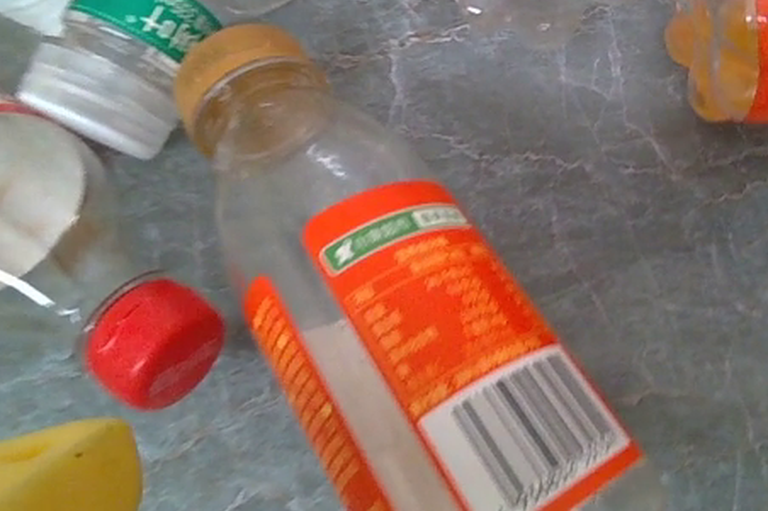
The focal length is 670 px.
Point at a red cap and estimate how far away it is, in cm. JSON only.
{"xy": [153, 342], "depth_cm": 15.2}
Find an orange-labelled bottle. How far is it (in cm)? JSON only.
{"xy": [412, 409], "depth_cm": 12.0}
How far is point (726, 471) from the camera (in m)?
0.17
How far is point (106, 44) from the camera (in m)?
0.18
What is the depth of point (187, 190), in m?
0.21
